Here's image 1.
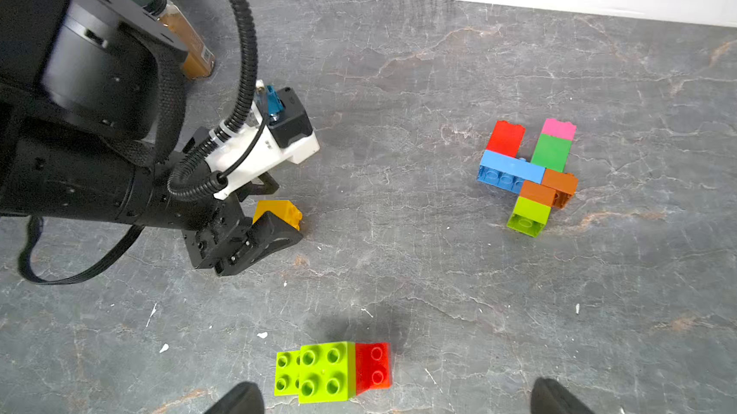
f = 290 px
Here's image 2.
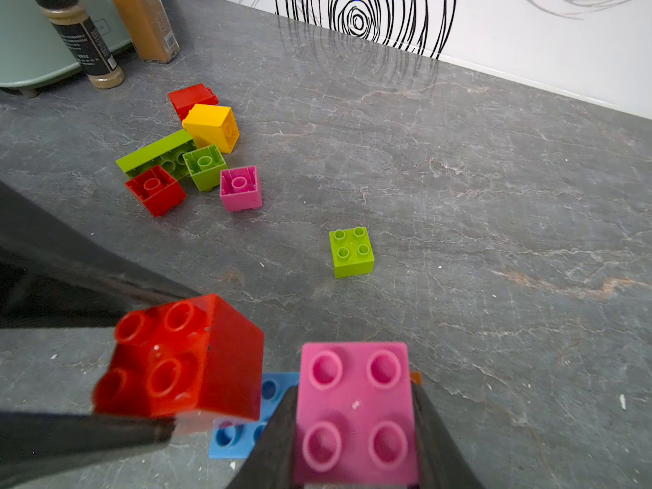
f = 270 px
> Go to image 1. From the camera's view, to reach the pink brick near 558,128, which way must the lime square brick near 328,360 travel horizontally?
Right.
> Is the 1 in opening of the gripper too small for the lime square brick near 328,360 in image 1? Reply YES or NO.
YES.
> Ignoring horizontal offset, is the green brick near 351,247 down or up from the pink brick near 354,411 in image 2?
Up.
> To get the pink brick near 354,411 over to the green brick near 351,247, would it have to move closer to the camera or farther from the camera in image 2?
Farther.
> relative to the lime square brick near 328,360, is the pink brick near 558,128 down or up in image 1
Up.
